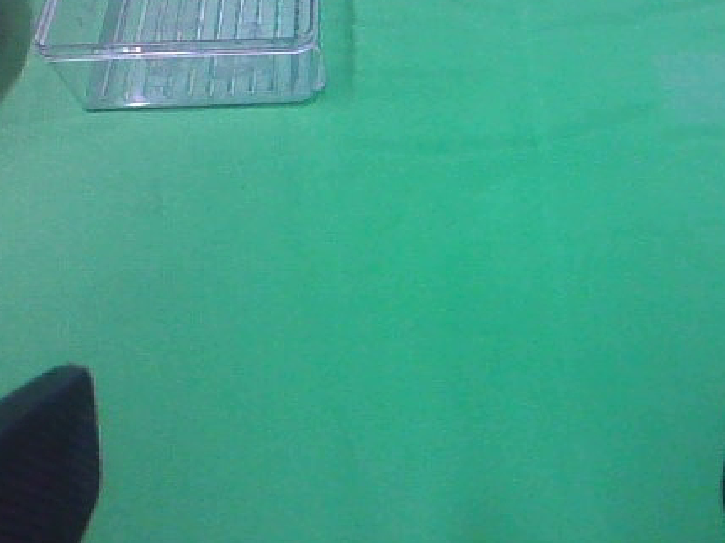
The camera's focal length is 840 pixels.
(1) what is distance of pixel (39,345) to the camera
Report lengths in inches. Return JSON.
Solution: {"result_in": 15}
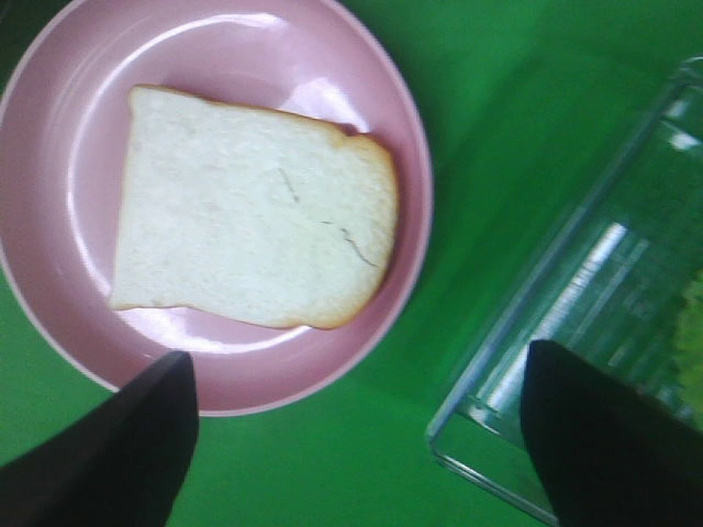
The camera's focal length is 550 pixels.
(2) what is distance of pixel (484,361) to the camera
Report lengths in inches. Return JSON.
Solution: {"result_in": 11}
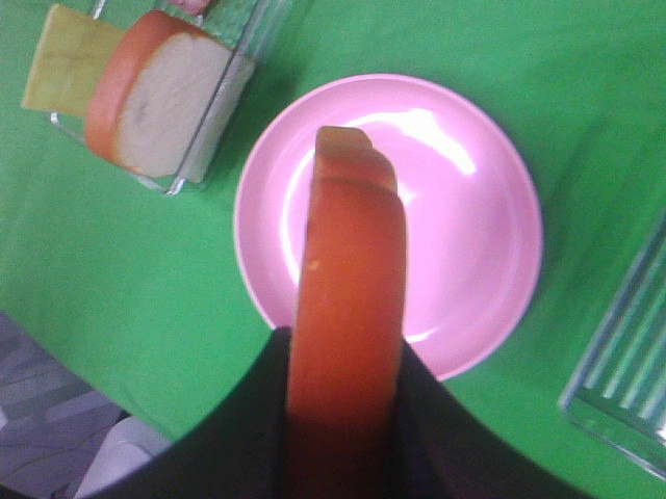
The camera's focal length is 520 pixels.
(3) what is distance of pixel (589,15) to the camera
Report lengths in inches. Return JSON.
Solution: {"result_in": 13}
